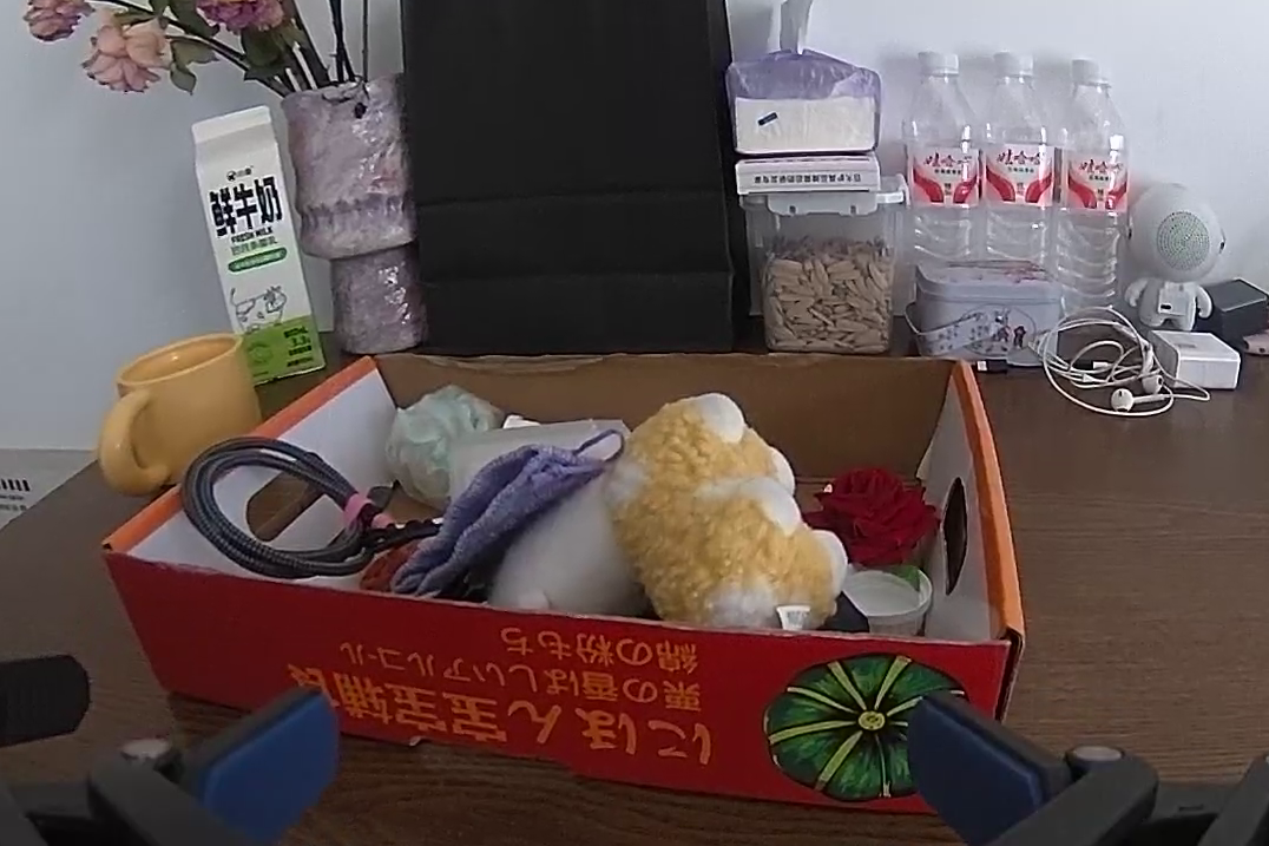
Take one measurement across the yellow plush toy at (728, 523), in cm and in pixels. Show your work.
Real size ≈ 5.5 cm
Endpoints: (640, 581), (792, 482)
Size in the image = √((792 − 640)² + (581 − 482)²) = 181 px
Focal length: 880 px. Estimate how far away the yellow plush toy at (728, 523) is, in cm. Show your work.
Depth = focal length × real size / size in the image = 880 × 5.5 / 181 = 26.7 cm
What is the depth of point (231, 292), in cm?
67.1
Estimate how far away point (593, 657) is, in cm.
25.0
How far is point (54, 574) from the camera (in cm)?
44.2
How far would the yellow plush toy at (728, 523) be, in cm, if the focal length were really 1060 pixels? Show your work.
Depth = focal length × real size / size in the image = 1060 × 5.5 / 181 = 32.2 cm
